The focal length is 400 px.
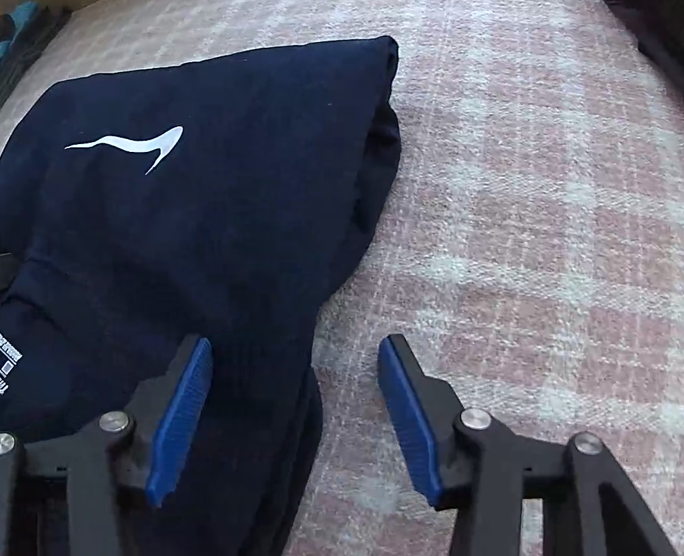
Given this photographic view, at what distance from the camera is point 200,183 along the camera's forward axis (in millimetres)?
154

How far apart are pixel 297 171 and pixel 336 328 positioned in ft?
0.193

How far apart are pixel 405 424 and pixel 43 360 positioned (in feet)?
0.491

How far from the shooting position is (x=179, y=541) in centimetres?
10.7

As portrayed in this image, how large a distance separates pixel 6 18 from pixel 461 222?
0.669 m

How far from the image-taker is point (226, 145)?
15.8cm

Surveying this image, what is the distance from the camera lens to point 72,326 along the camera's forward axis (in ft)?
0.469

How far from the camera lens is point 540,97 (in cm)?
15.8

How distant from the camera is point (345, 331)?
0.140 metres

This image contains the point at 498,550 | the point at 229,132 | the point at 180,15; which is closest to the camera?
the point at 498,550

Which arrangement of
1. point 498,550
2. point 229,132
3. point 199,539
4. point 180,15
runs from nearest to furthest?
point 498,550
point 199,539
point 229,132
point 180,15

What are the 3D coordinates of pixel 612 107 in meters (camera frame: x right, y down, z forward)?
(0.130, -0.074, 0.146)

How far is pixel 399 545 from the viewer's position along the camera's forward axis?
0.107 m

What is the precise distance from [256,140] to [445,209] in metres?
0.080

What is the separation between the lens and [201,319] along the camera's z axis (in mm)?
135

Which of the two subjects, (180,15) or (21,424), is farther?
(180,15)

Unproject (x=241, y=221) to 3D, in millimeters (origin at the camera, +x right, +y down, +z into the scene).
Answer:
(-37, -21, 145)

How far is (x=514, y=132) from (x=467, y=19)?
92mm

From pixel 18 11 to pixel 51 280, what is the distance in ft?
1.937

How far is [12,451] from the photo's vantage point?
0.053 metres

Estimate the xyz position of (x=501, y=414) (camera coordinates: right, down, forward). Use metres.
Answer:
(0.051, 0.043, 0.116)

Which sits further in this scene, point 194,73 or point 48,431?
point 194,73

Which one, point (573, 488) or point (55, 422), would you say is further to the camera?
point (55, 422)
